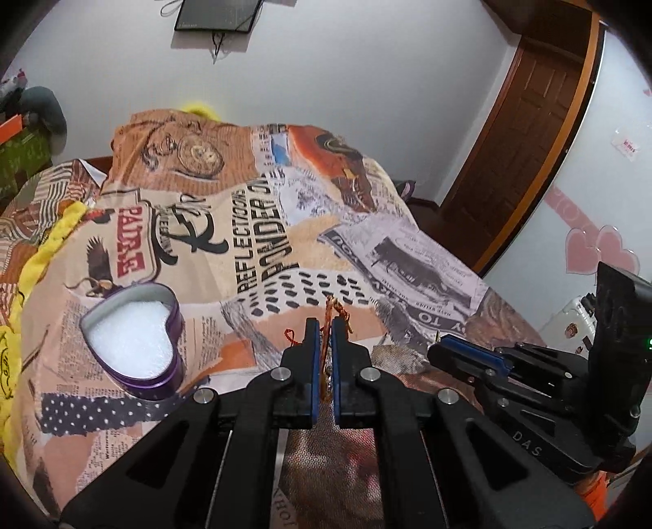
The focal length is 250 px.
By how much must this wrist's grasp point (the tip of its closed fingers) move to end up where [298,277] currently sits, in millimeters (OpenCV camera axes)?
(-27, -21, 109)

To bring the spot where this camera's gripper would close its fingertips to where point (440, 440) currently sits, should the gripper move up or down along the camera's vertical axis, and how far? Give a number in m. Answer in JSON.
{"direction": "down", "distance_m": 0.017}

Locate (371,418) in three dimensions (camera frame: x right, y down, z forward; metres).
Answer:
(0.014, 0.048, 0.066)

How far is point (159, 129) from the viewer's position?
0.428 metres

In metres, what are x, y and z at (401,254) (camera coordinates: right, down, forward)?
(0.116, -0.013, 0.377)

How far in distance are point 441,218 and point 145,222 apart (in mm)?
2306

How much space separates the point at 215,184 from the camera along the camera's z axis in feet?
1.647

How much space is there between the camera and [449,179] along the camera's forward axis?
2003 millimetres

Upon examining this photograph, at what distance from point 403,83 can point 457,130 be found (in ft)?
2.292

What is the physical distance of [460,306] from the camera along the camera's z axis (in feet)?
0.977

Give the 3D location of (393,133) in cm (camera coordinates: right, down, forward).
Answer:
(46.7, -91.1, 156.0)

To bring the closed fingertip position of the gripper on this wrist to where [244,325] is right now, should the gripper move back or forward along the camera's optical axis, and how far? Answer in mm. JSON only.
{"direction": "forward", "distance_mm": 59}

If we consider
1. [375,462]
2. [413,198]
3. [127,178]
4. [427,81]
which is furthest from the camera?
[413,198]

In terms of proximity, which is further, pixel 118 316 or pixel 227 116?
pixel 227 116

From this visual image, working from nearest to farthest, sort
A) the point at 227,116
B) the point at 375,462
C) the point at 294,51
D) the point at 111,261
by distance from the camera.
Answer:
the point at 375,462 < the point at 111,261 < the point at 294,51 < the point at 227,116

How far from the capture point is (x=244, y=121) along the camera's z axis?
47.51 inches

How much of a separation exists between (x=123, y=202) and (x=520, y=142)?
2204mm

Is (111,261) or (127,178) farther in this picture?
(127,178)

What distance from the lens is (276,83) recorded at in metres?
1.094

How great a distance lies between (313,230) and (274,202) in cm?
11.7

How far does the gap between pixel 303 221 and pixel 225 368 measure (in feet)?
0.766

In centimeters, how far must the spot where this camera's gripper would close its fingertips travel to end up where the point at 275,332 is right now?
7.4

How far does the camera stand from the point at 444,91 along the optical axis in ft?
4.491

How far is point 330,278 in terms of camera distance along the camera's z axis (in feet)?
0.839

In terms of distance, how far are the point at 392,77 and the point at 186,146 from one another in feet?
4.573

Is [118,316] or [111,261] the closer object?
[118,316]

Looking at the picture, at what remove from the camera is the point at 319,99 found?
4.104ft
